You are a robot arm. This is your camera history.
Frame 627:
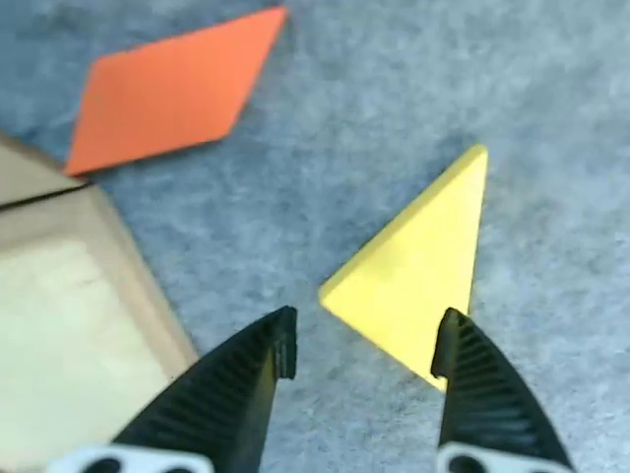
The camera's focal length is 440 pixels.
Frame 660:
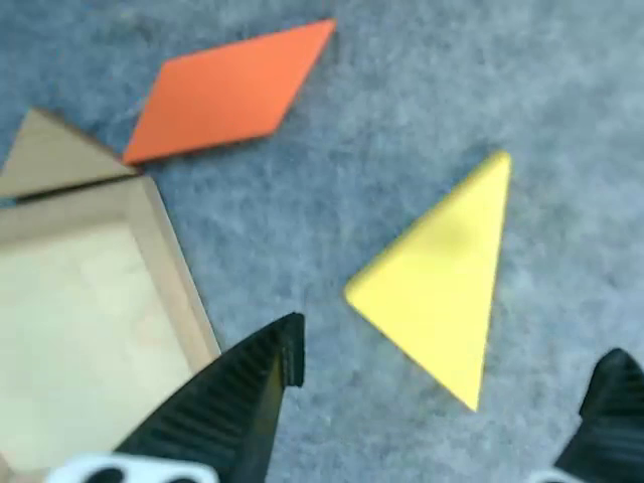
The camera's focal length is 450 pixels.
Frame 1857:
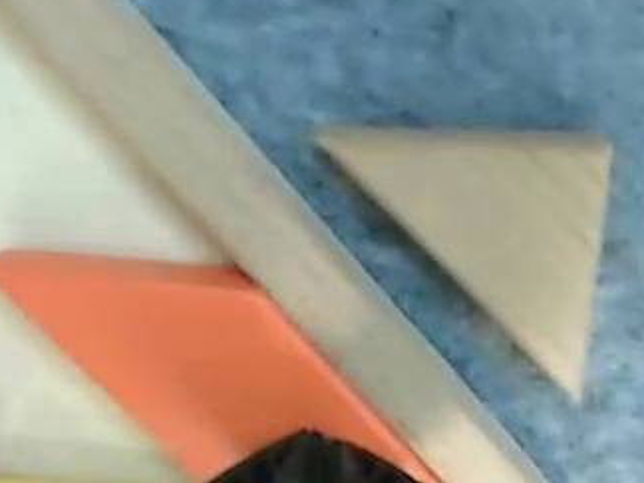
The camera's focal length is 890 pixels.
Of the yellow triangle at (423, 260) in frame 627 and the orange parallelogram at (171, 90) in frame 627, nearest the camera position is the orange parallelogram.
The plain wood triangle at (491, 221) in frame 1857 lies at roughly 4.1 inches from the camera.
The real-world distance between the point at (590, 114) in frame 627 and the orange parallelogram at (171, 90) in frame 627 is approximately 4.4 inches.
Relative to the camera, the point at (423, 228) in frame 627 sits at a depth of 5.2 inches.
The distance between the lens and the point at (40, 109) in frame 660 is 5.5 inches.
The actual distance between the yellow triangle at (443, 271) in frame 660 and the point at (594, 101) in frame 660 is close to 2.6 inches.
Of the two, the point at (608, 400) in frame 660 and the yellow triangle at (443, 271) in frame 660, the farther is the yellow triangle at (443, 271) in frame 660.
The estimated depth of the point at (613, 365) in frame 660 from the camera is 3.9 inches.
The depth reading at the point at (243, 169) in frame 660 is 5.7 inches.
